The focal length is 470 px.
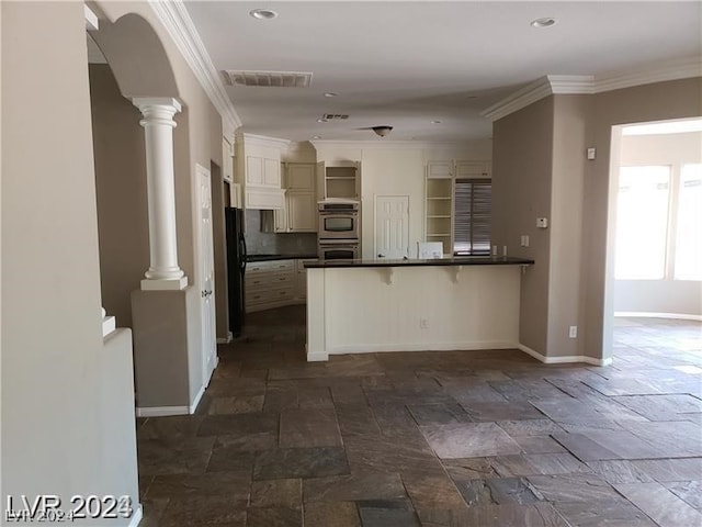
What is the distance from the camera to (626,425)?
11.1ft

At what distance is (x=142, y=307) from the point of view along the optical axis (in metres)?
3.45

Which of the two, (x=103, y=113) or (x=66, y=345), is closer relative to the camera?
(x=66, y=345)

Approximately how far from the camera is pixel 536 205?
496cm

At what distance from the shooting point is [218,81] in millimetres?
4477

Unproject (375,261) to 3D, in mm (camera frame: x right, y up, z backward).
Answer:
(274, 18, -5184)

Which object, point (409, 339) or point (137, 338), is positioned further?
point (409, 339)

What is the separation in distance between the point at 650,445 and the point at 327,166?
645 centimetres

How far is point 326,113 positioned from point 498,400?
4.00m

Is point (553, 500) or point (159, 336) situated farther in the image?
point (159, 336)

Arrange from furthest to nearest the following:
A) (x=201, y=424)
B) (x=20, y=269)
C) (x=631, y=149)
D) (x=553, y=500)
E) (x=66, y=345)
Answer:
1. (x=631, y=149)
2. (x=201, y=424)
3. (x=553, y=500)
4. (x=66, y=345)
5. (x=20, y=269)

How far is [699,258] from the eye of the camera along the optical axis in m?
6.98

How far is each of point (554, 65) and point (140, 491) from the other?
4504 millimetres

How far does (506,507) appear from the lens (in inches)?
94.8

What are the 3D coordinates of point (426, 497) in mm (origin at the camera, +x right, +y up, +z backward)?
(401, -1250, -2496)

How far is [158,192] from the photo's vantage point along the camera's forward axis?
11.0ft

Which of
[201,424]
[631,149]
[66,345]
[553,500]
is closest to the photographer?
[66,345]

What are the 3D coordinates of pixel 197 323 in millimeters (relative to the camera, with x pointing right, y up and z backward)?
(-1264, -494, -3863)

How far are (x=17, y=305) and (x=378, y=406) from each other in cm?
291

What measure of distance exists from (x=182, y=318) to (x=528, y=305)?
12.0ft

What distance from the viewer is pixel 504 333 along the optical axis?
5441 millimetres

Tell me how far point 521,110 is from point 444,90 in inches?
38.5

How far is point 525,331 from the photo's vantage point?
528 cm
